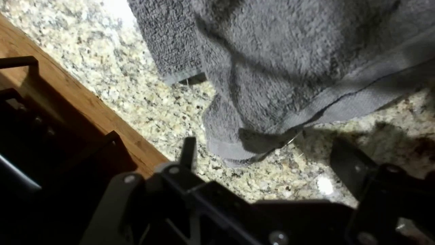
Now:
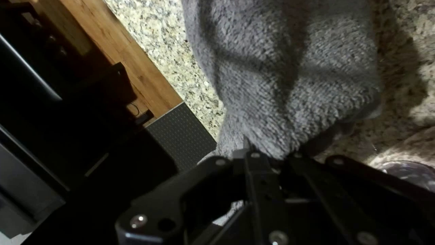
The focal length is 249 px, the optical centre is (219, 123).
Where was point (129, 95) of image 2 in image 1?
[129, 166]
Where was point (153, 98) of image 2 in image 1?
[155, 164]
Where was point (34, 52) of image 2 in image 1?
[7, 137]
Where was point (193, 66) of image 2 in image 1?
[177, 102]
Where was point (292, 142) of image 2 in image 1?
moved
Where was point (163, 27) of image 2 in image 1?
[116, 48]
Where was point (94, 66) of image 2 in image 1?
[86, 140]
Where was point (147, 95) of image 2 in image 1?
[149, 161]
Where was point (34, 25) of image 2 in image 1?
[19, 110]
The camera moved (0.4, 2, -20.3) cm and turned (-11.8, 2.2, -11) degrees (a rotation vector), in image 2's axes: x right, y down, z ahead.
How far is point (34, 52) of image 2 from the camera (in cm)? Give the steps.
Same point in image 1: (7, 137)
Lens distortion: small
With the camera's turn undone = (7, 137) rotated by (11.8, -2.2, 11) degrees = (-10, 41)
Shift in x = -10 - 34 = -44 px
Pixels from centre = -10 - 219 = -229 px
Depth = (focal length * move right - pixels from centre * move ahead) / shift = (249 * 0.4 - (-229) * (-20.3)) / (-44) = (99.6 - 4648.7) / (-44) = -4549.1 / (-44) = 103.4 cm
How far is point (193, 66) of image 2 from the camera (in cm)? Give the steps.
Same point in image 1: (177, 102)
Lens distortion: small
With the camera's turn undone = (177, 102) rotated by (11.8, -2.2, 11) degrees = (175, 39)
Shift in y = 39 - 66 = -27 px
Pixels from centre = 39 - 123 = -84 px
Depth = (focal length * move down - pixels from centre * move ahead) / shift = (249 * 2 - (-84) * (-20.3)) / (-27) = (498 - 1705.2) / (-27) = -1207.2 / (-27) = 44.7 cm
